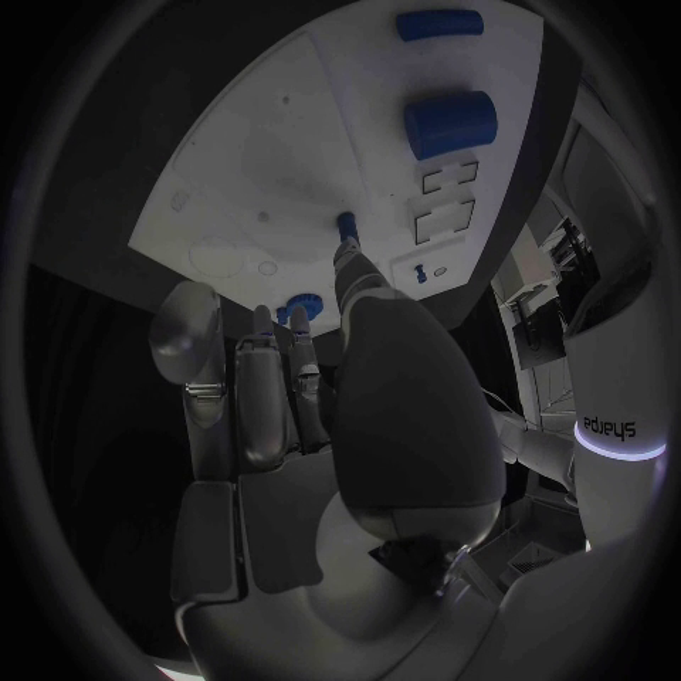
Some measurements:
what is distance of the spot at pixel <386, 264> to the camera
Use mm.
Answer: 252
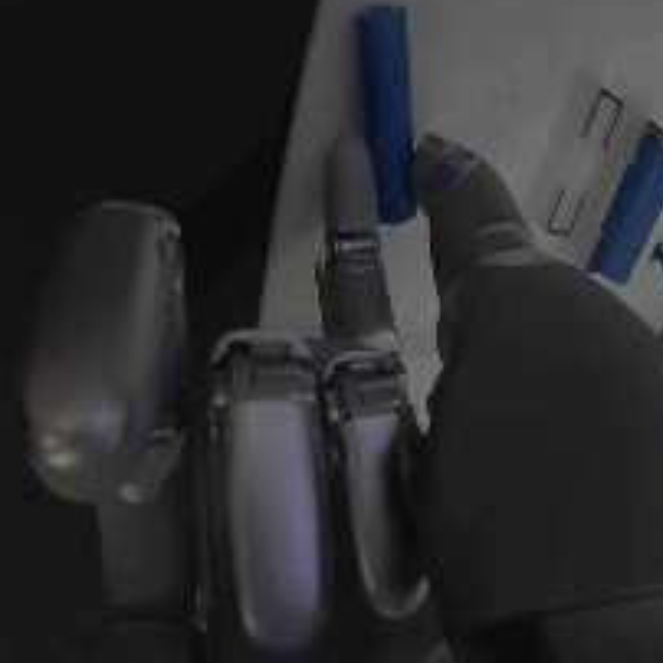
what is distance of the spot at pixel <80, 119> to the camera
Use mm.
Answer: 102
